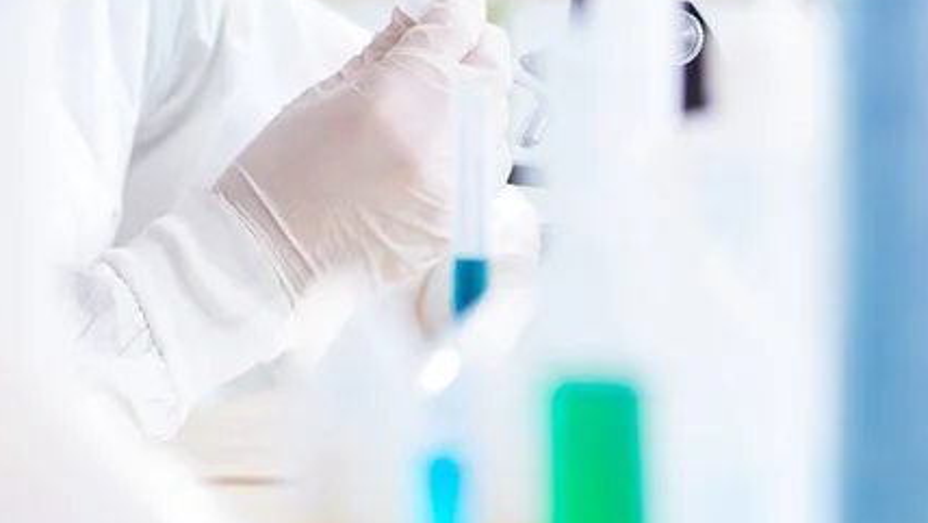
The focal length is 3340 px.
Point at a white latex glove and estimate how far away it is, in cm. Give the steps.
Position in the image: (374, 152)
Edge pixels: (276, 270), (484, 1)
Span in pixels = sqrt((484 - 276)^2 + (270 - 1)^2) = 340 px
Physical span ≈ 12.6 cm
Depth = focal length * physical span / span in pixels = 3340 * 12.6 / 340 = 123.8 cm
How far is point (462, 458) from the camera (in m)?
0.702
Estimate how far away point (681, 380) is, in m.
0.700
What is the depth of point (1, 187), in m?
0.674
